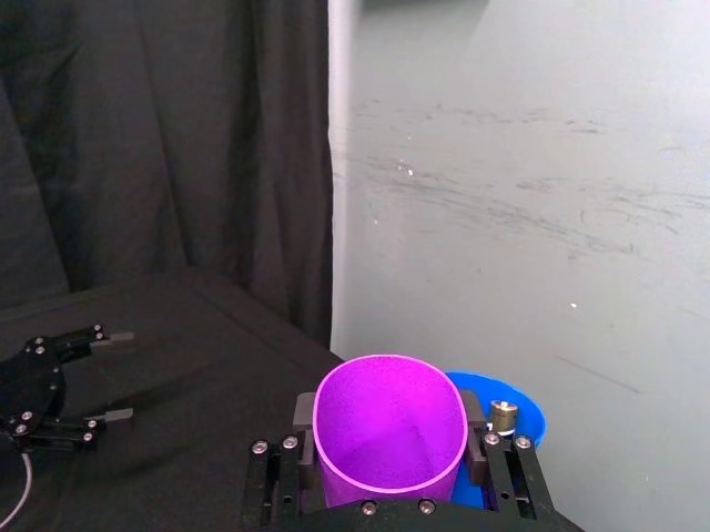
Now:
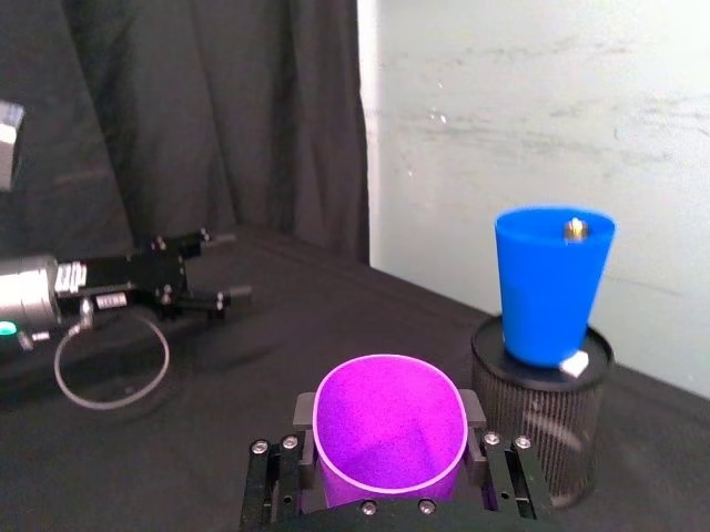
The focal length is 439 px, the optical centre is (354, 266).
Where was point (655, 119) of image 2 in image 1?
[623, 207]
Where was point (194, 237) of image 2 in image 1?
[83, 334]
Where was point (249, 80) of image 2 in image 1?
[206, 118]
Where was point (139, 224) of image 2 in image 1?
[76, 266]
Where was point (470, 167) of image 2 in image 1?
[436, 226]
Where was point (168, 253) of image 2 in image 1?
[43, 358]
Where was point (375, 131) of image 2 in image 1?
[342, 174]
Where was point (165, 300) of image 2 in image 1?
[20, 431]
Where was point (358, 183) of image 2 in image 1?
[322, 228]
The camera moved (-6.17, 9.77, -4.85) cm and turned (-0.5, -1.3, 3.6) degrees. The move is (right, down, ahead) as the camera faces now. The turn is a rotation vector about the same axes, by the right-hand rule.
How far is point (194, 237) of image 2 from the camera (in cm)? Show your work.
In image 1: (83, 334)
Lens distortion: small
With the camera's turn undone = (83, 334) rotated by (0.5, 1.3, -3.6) degrees = (102, 346)
Parallax in y = 346 − 237 = 109 px
Pixels from centre = 346 − 266 = 80 px
Depth = (focal length × move down − pixels from centre × move ahead) / parallax = (439 × 9.77 − 80 × (-4.85)) / 109 = (4289.03 − (-388)) / 109 = 4677.03 / 109 = 42.9 cm
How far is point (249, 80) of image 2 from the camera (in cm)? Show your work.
In image 1: (206, 118)
Lens distortion: small
With the camera's turn undone = (206, 118) rotated by (0.5, 1.3, -3.6) degrees = (208, 124)
Parallax in y = 124 − 80 = 44 px
Pixels from centre = 124 − 266 = -142 px
Depth = (focal length × move down − pixels from centre × move ahead) / parallax = (439 × 9.77 − (-142) × (-4.85)) / 44 = (4289.03 − 688.7) / 44 = 3600.33 / 44 = 81.8 cm
